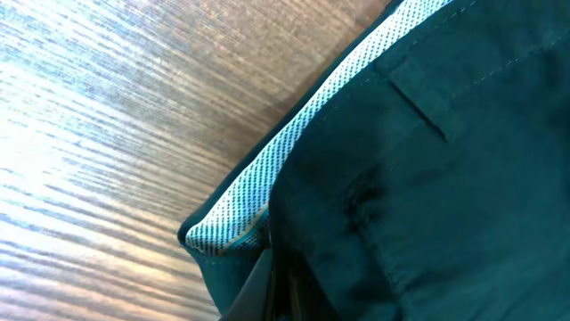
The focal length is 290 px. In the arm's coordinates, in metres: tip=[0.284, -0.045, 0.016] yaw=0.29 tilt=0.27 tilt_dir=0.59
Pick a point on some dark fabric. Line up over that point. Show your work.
Dark fabric: pixel (420, 201)
Spot straight below the gripper: (270, 229)
Gap right in the image: about 0.072 m
Gap up in the image: about 0.000 m
Image right, in the arm's axes = (cos(yaw), sin(yaw)) = (cos(0.29), sin(0.29)) = (0.958, 0.286)
Image up, in the arm's axes = (-sin(yaw), cos(yaw)) = (-0.286, 0.958)
Move = gap right * image right + gap up * image up = 0.072 * (0.958, 0.286) + 0.000 * (-0.286, 0.958) = (0.069, 0.021) m
Target = tip + move = (0.284, -0.045) + (0.069, 0.021) = (0.353, -0.024) m
Distance to move = sqrt(0.069^2 + 0.021^2) = 0.072 m
Lined up already (within 0.02 m)? 0.072 >= 0.02, so no
